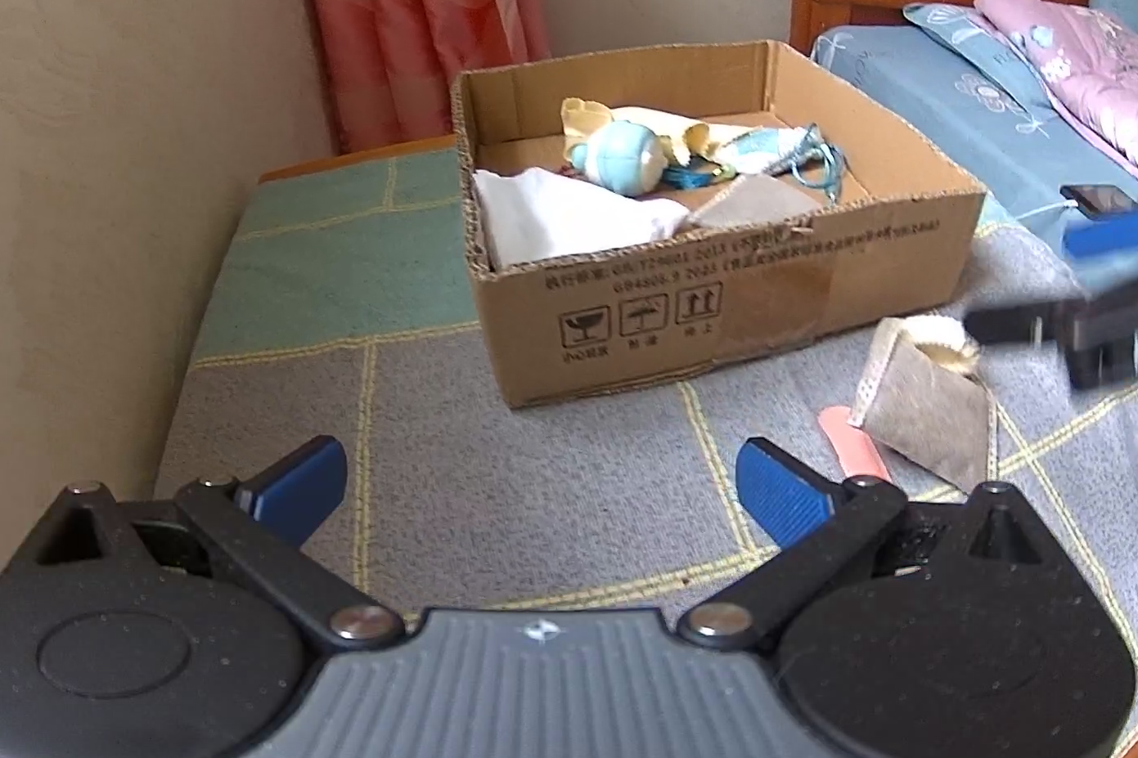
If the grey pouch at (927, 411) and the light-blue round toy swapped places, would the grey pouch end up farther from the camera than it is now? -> yes
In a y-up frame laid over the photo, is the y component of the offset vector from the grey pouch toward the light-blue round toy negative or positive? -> positive
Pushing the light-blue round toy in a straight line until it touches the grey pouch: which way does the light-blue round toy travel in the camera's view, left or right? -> right
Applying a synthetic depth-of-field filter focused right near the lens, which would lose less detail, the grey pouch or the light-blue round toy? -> the grey pouch
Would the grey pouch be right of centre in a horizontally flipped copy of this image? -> no
